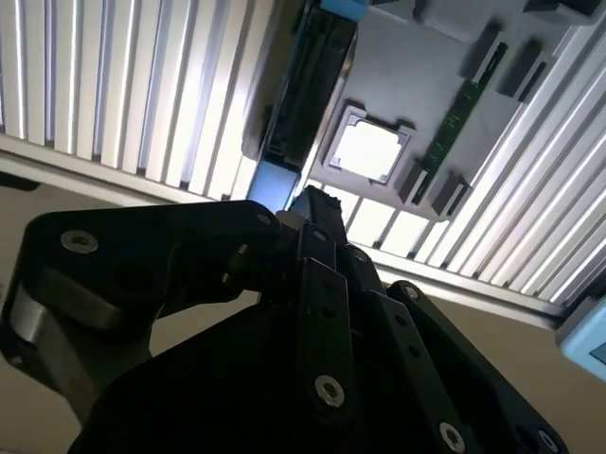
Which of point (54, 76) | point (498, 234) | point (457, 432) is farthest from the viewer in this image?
point (498, 234)

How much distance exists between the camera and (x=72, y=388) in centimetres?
6.2

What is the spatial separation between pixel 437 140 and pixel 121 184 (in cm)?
29.2

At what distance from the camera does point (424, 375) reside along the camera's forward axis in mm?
75

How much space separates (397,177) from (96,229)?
29.3 centimetres

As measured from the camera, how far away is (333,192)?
35.4 centimetres

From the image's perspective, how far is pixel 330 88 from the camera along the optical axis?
0.526ft

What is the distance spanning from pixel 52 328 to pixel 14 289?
0.010 meters

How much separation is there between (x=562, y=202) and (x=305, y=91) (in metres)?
0.323

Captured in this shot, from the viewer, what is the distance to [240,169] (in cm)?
34.3

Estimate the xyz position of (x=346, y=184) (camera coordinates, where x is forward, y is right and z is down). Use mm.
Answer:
(342, 39, -42)

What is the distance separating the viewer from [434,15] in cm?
15.5

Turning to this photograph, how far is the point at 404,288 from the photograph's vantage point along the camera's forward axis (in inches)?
4.44

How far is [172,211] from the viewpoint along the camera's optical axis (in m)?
0.092

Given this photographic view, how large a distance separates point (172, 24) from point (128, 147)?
4.40 inches

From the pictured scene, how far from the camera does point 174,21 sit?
0.922 ft

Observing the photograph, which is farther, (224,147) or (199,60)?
(224,147)

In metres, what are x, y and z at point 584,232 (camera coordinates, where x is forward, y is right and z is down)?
(0.377, 0.286, 0.002)

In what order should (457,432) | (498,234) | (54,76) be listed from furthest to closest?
1. (498,234)
2. (54,76)
3. (457,432)

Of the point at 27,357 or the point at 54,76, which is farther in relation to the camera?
the point at 54,76

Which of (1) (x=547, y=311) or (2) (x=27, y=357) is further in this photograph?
(1) (x=547, y=311)

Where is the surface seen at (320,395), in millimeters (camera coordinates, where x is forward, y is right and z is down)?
(61, 3, 27)

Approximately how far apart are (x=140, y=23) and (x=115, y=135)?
0.314 ft
